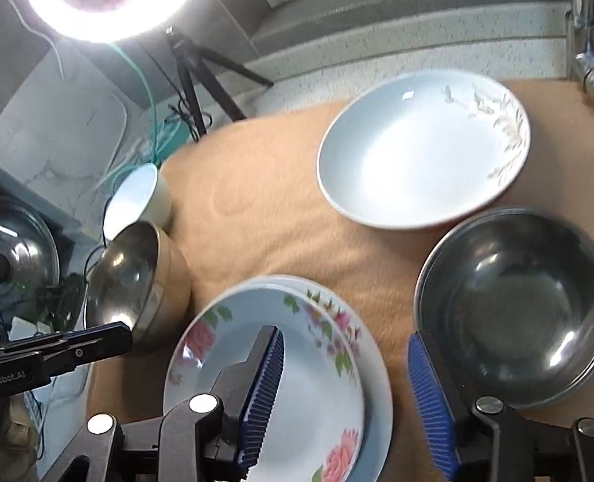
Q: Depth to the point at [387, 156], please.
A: Approximately 0.305 m.
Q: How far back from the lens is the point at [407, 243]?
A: Approximately 0.254 m.
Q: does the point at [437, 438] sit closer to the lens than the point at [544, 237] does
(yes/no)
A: Yes.
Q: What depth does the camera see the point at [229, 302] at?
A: Approximately 0.274 m.
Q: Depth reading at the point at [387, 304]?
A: Approximately 0.245 m.
